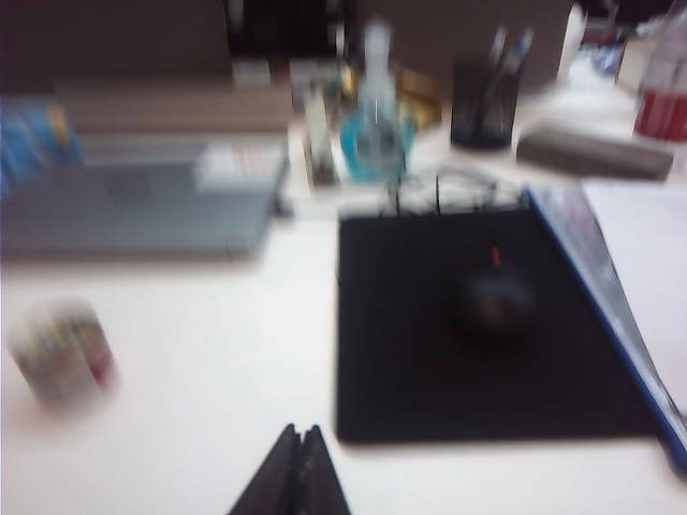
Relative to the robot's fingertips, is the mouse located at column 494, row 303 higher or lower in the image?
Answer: Higher
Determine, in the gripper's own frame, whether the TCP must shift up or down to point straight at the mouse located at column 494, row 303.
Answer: Down
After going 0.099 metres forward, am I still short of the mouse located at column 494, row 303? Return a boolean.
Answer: True
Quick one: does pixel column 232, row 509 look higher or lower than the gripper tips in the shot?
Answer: Lower
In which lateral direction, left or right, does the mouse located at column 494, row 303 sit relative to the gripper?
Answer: right
